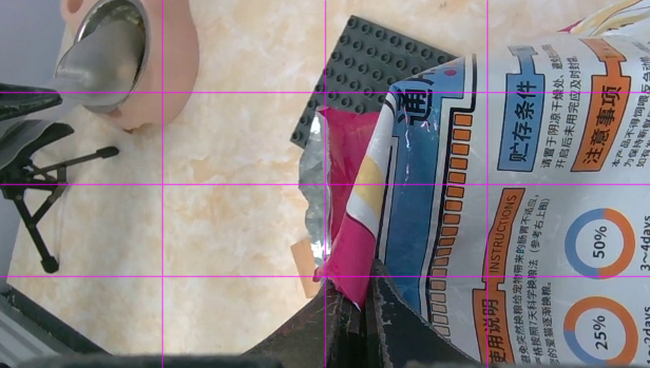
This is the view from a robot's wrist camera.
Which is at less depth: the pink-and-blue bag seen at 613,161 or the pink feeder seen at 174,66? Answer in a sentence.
The pink-and-blue bag is closer to the camera.
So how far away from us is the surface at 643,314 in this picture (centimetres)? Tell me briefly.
16.5 cm.
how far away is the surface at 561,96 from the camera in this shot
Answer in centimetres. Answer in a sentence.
I'd say 15.6 cm.
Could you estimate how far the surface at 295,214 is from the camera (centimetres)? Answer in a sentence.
Its depth is about 43.5 cm.
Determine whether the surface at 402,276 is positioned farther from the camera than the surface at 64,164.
No
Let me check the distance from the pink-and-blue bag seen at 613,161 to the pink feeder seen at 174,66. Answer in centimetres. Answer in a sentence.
It's about 45.6 cm.
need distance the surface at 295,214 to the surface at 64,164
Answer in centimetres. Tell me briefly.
Around 32.5 cm.
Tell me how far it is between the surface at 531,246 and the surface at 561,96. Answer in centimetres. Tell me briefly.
Best guess: 5.9 cm.
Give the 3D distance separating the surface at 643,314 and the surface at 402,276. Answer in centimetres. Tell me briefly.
Approximately 10.0 cm.
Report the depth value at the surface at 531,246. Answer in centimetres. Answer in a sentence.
Its depth is about 17.4 cm.
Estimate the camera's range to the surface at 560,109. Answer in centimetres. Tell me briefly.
Maybe 15.7 cm.
